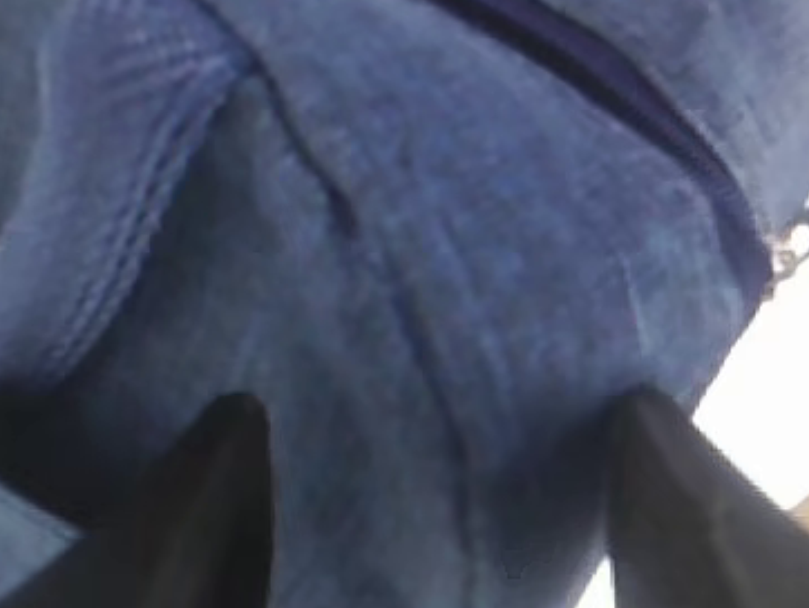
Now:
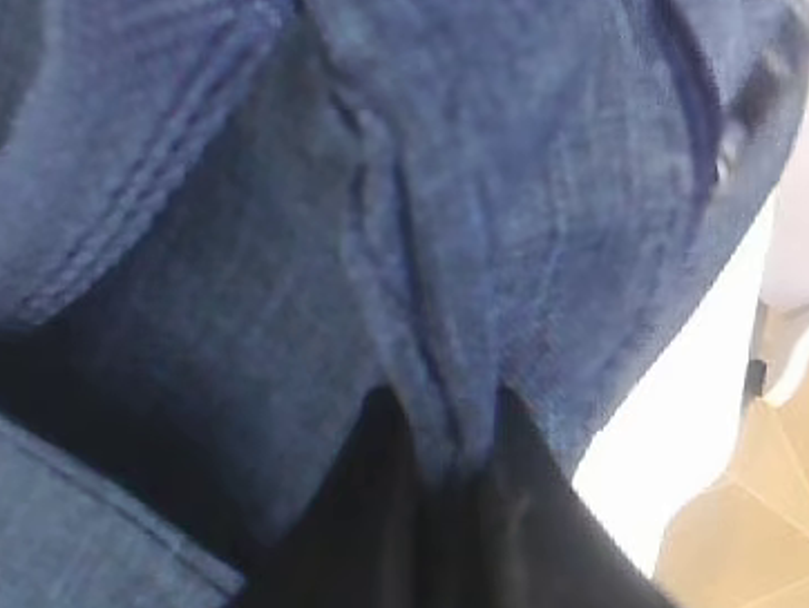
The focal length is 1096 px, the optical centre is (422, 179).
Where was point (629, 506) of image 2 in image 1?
hidden
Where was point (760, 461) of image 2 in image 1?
out of view
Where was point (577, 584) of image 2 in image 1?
on the gripper
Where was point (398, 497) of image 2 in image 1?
on the gripper
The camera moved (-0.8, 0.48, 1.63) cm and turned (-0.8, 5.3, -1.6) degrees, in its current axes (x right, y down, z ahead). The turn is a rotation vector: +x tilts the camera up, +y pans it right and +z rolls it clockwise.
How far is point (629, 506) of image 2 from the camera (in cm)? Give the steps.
Match in image 1: hidden, so can't triangulate
Depth ≈ 40.0 cm
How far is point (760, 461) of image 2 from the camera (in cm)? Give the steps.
Match in image 1: out of view, so can't triangulate
Depth ≈ 190.5 cm
